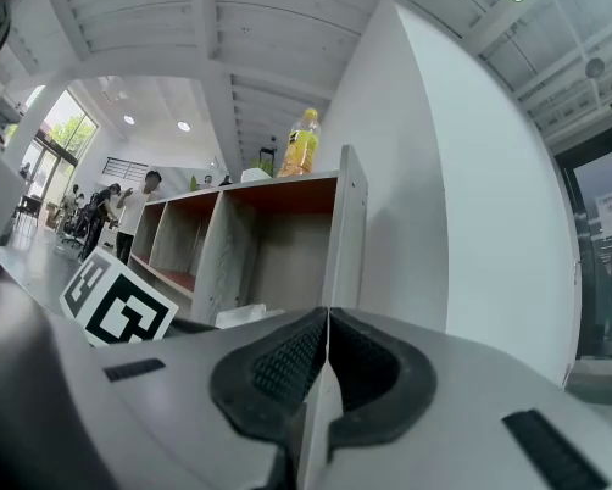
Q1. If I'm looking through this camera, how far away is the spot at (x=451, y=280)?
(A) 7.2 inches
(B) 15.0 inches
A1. A

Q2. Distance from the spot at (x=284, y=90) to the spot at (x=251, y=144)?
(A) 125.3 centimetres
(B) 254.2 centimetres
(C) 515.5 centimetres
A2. A

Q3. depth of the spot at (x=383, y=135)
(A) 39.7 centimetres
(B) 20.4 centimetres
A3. A

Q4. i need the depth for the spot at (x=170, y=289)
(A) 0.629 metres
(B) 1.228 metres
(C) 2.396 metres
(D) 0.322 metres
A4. A

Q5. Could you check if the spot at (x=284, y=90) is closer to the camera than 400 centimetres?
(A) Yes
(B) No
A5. A

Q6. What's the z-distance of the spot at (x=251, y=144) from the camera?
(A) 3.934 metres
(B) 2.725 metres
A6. B

